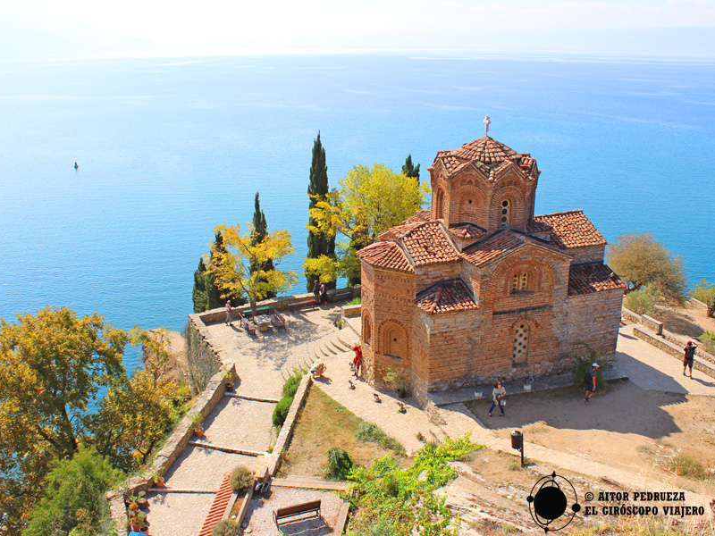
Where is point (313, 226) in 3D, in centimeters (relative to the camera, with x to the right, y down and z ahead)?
(-267, -252, 3432)

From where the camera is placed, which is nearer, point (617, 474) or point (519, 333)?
point (617, 474)

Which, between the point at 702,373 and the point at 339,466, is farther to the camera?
the point at 702,373

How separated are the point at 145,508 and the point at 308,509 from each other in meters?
5.29

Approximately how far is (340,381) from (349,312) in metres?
5.81

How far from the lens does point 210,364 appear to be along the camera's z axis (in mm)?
27138

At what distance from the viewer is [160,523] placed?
15.9 m

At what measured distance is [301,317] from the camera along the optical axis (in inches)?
1197

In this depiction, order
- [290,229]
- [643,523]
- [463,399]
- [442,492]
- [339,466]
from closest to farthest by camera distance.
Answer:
[643,523] < [442,492] < [339,466] < [463,399] < [290,229]

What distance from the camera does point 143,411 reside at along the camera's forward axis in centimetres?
2082

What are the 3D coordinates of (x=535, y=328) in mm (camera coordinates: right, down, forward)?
(6701, 2265, 21214)

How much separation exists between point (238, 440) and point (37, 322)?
7913 millimetres

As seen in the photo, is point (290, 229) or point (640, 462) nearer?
point (640, 462)

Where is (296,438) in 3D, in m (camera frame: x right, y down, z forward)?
(-2.06, 5.72, 19.09)

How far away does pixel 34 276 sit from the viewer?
2173 inches

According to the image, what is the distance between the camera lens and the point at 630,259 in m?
37.5

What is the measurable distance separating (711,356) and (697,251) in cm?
4100

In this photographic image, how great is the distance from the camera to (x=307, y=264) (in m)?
31.9

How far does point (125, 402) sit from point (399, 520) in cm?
1223

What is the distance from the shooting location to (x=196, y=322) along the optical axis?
2964 cm

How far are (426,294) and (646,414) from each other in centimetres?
879

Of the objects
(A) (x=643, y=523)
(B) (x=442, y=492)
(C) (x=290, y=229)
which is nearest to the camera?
(A) (x=643, y=523)

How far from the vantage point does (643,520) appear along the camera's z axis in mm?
10744
